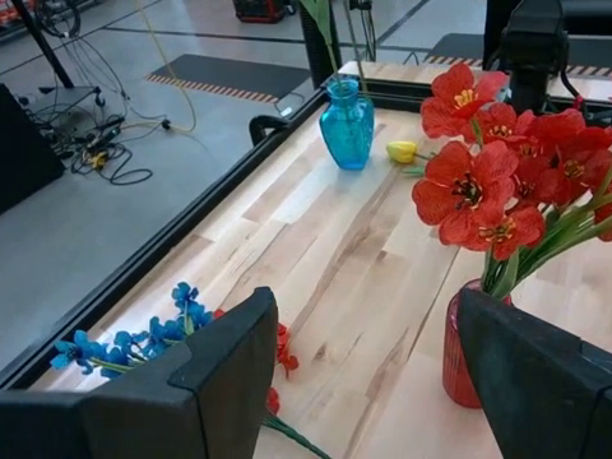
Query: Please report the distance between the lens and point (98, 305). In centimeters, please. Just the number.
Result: 52.4
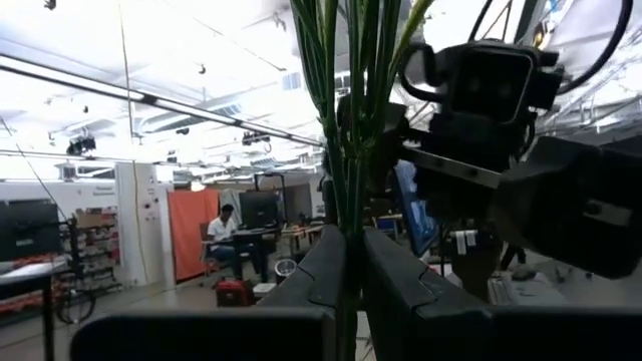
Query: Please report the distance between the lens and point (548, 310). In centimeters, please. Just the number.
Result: 3.5
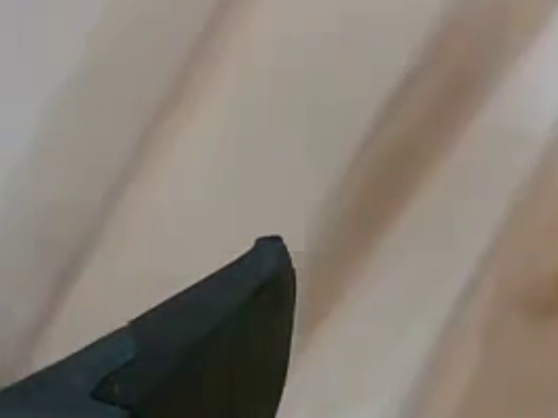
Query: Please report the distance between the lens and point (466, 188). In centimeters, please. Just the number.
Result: 18.4
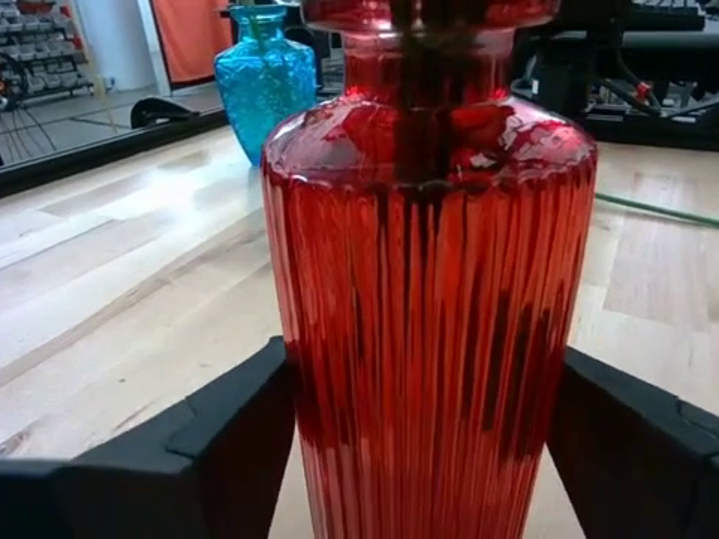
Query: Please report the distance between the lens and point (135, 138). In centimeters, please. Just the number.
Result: 50.0
